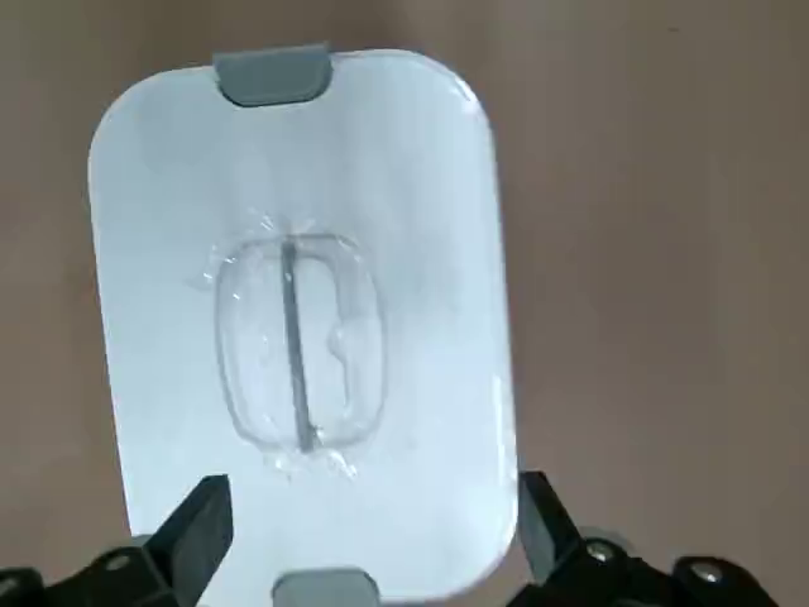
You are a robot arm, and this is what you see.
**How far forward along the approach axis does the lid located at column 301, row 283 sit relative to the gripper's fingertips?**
The along-axis distance from the fingertips to the lid located at column 301, row 283 works out to 0.119 metres.

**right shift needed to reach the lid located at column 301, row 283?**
no

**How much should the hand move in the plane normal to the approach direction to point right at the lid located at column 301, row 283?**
To line the gripper up with the lid located at column 301, row 283 in its own frame, it should move 0.049 metres to the left and 0.053 metres up.

